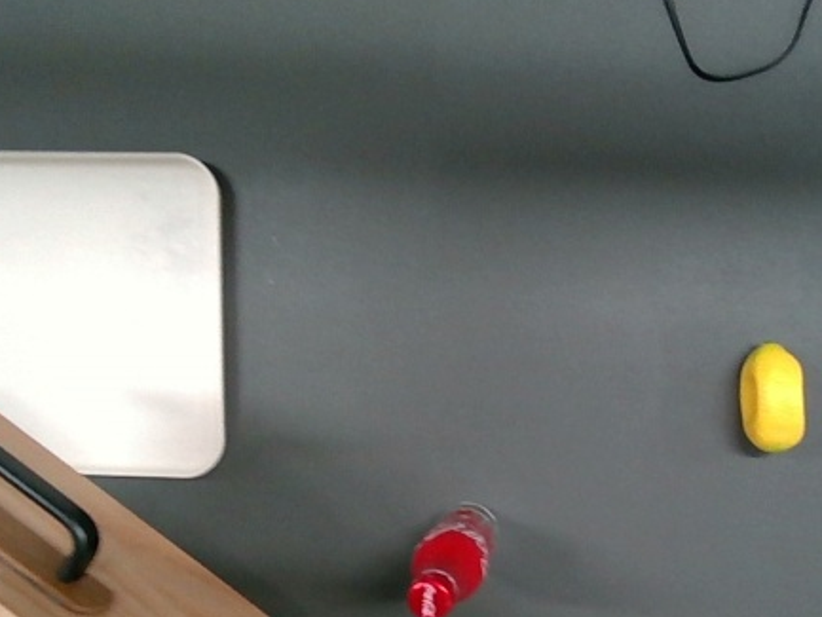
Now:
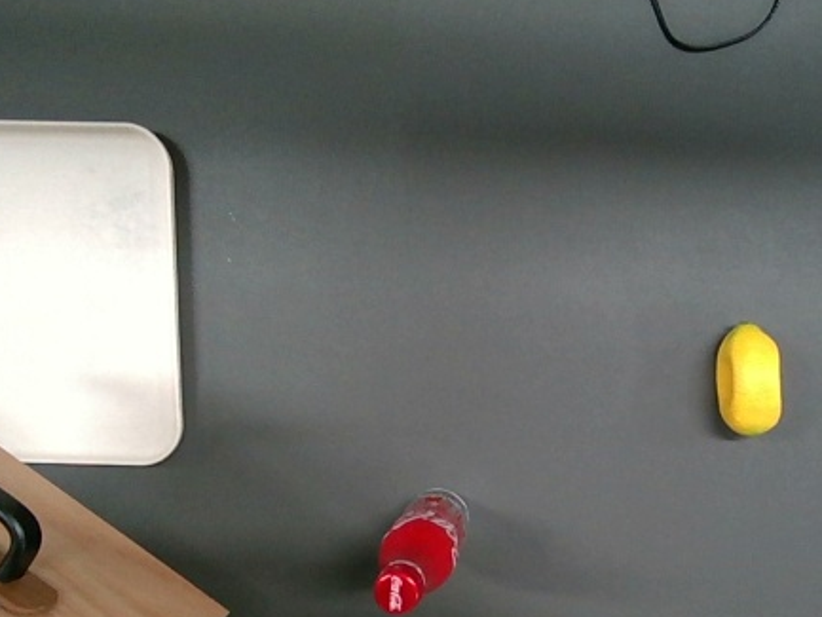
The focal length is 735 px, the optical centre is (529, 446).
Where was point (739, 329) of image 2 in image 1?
[763, 348]
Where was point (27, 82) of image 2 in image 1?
[88, 117]
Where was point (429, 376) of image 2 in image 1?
[461, 393]
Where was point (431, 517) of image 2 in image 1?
[462, 529]
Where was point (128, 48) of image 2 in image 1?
[180, 84]
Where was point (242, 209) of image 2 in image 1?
[284, 234]
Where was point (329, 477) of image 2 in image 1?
[363, 490]
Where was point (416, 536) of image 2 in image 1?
[448, 546]
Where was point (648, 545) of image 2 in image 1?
[673, 559]
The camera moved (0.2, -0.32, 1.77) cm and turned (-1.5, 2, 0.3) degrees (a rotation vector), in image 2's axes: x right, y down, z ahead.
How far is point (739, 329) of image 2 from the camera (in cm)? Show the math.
In image 1: (763, 348)
Lens distortion: small
Corrected for the turn = (763, 348) rotated by (1.5, -2, -0.3) degrees = (735, 328)
Shift in x = 735 − 739 = -4 px, too small to triangulate
Estimated depth ≈ 56.8 cm
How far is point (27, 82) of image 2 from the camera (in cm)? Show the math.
In image 1: (88, 117)
Lens distortion: small
Corrected for the turn = (88, 117) rotated by (1.5, -2, -0.3) degrees = (45, 88)
Shift in x = 45 − 27 = 18 px
Pixels from centre = 45 − 529 = -484 px
Depth = (focal length × move right − pixels from centre × move ahead) ÷ shift = (735 × 0.2 − (-484) × 1.77) ÷ 18 = (147 − (-856.68)) ÷ 18 = 1003.68 ÷ 18 = 55.8 cm
